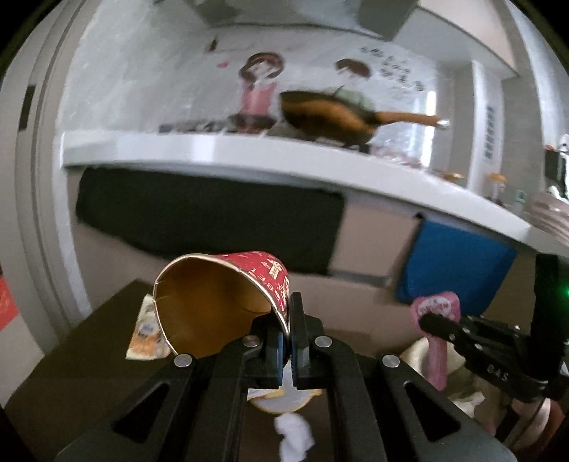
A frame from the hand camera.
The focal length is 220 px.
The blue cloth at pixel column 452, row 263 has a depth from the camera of 14.2 in.
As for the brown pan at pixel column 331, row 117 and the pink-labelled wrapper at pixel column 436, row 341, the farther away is the brown pan.
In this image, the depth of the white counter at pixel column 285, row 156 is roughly 12.6 in.
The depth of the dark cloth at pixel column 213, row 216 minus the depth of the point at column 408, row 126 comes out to -15.2 in.
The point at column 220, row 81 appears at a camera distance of 30.3 in.
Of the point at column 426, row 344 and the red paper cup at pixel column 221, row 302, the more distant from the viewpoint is the point at column 426, row 344.
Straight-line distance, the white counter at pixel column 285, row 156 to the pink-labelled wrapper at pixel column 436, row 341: 12.3 in.
